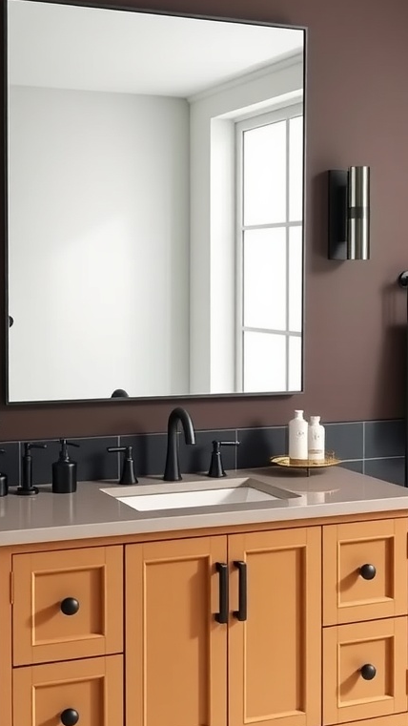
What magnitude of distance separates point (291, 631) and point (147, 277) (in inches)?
41.2

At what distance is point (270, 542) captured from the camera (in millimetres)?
2652

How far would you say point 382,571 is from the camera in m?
2.79

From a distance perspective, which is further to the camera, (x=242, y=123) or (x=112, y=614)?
(x=242, y=123)

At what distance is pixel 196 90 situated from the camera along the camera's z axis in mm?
3096

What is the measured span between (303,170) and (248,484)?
94 cm

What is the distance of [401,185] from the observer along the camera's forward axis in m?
3.43

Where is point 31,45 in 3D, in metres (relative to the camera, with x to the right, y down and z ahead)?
(-0.45, -0.83, 2.93)

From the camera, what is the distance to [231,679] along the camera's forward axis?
2.63 meters

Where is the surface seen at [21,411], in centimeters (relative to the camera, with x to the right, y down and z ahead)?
(-49, 13, 296)

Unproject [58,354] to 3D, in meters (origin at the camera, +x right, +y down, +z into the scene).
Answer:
(-0.39, -0.02, 2.98)

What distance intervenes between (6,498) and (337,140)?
1.46 metres

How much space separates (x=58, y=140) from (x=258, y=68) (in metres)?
0.65

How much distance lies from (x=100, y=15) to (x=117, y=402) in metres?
1.04

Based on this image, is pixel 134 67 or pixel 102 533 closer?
pixel 102 533

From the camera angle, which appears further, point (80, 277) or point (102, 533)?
point (80, 277)

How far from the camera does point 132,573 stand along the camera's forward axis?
2.51 m

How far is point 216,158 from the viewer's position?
3.13 metres

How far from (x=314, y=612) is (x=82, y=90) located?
59.0 inches

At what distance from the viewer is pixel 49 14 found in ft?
9.64

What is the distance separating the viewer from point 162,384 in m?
3.11
